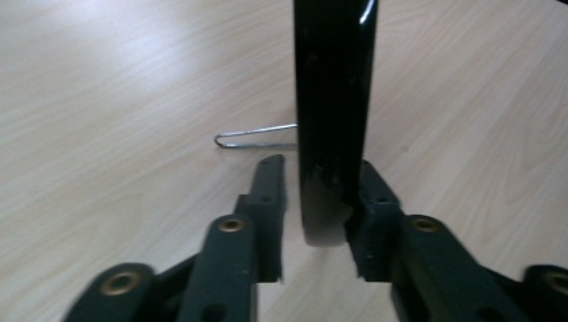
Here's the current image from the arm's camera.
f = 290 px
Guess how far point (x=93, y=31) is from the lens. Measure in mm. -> 274
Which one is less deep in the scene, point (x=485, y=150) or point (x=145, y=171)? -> point (x=145, y=171)
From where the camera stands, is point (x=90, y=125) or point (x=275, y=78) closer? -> point (x=90, y=125)
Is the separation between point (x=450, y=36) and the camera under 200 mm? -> Nope
